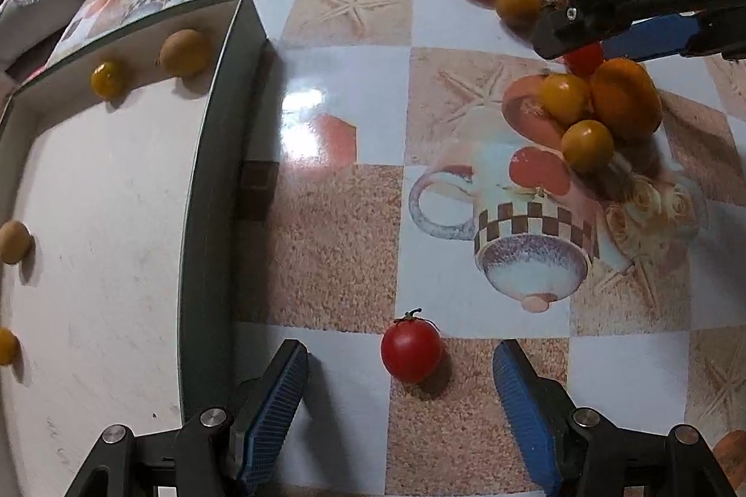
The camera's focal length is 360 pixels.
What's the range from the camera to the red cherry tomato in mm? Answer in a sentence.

Along the camera's viewing axis, the red cherry tomato is 108 millimetres out.

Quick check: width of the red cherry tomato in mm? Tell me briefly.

The red cherry tomato is approximately 21 millimetres in width.

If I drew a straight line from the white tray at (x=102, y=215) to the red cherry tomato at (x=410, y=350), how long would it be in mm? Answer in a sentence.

The vector from the white tray to the red cherry tomato has a length of 156 millimetres.

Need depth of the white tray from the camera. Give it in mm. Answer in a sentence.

The estimated depth of the white tray from the camera is 130 millimetres.

